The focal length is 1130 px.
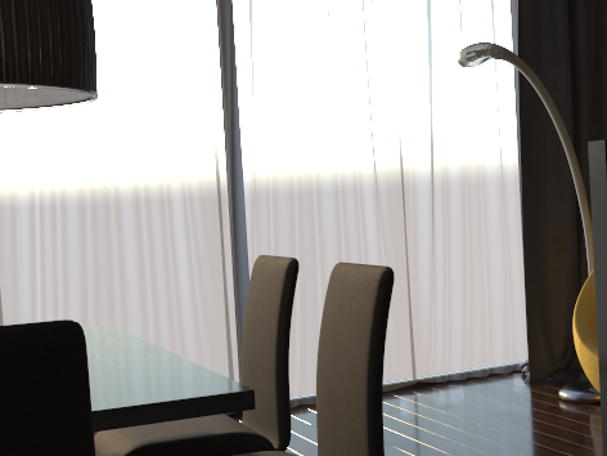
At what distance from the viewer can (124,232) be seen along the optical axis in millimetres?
5876

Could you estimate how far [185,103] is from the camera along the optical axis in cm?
598

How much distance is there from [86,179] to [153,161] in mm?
347

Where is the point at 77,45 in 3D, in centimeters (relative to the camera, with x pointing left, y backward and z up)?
(51, -276, 42)

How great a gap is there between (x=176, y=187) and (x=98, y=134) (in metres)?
0.46

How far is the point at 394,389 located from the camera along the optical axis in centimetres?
648

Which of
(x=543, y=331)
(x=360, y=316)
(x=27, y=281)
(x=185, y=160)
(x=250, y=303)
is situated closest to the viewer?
(x=360, y=316)

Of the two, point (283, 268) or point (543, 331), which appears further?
point (543, 331)

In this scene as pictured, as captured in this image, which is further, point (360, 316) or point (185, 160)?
point (185, 160)

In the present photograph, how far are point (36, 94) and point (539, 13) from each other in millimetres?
4254

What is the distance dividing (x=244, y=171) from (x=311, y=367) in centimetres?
112

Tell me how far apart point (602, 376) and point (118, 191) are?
3.11 meters

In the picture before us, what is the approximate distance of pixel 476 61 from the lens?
15.5 feet

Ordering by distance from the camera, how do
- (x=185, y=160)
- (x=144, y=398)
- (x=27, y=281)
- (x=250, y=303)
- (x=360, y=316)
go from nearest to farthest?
(x=144, y=398) < (x=360, y=316) < (x=250, y=303) < (x=27, y=281) < (x=185, y=160)

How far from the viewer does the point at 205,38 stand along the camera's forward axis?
601 centimetres

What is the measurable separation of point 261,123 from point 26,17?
3551mm

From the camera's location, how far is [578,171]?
5690mm

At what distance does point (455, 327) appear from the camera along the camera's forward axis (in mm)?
6660

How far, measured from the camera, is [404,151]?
6.50 m

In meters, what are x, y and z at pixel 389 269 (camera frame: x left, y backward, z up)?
(-0.20, -2.71, -0.10)

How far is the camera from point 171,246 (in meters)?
5.98

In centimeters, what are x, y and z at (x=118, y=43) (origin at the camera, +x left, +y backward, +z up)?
(89, -581, 91)

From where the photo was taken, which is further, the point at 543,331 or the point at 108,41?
the point at 543,331
